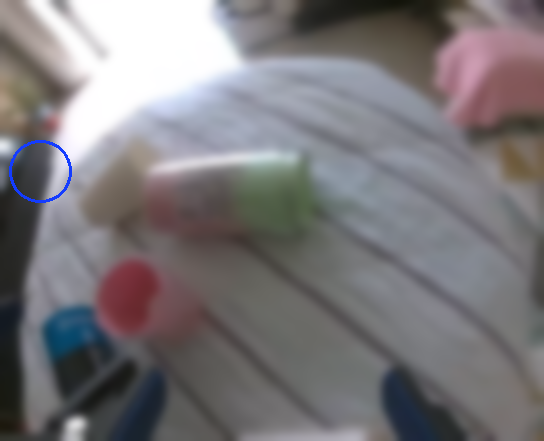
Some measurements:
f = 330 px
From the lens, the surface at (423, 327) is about 212 mm away.
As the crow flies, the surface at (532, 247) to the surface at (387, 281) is 506 mm.
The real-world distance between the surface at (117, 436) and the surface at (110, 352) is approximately 222 mm.
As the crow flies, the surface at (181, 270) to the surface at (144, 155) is 121 mm.
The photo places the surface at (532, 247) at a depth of 507 mm.
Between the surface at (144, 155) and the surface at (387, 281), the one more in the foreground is the surface at (387, 281).
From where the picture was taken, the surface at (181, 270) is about 290 mm away.
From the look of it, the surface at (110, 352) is 253 mm from the camera.
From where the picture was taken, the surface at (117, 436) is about 65 mm away.
